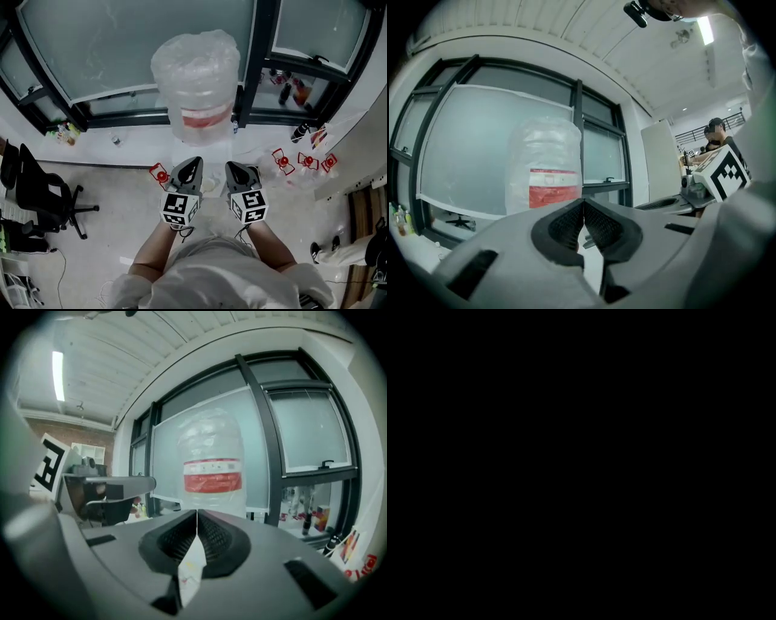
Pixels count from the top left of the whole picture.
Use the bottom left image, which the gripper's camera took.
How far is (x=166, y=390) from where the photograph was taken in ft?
4.324

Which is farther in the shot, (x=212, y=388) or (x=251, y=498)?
(x=212, y=388)

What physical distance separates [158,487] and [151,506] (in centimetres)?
40.1

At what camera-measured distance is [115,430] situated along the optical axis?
242.0 cm

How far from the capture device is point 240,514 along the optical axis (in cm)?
25.9

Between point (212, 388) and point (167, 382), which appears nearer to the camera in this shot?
point (212, 388)

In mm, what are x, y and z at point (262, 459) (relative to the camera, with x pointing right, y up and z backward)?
(538, 47, -647)

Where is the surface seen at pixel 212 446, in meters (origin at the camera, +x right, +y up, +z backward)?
(0.048, 0.056, -0.255)

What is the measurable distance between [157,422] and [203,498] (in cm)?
178.9

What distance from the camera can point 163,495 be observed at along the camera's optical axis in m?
1.275

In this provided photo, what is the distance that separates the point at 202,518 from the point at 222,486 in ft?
0.534

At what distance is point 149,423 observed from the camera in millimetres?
1489

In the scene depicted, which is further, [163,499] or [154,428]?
[154,428]

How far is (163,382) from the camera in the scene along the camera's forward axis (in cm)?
115.3

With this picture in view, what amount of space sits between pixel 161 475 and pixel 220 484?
123.2 cm

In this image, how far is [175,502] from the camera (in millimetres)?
1213

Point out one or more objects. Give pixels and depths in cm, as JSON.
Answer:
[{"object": "bottle", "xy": [212, 470], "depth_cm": 25.1}]

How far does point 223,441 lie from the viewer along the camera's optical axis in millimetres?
256
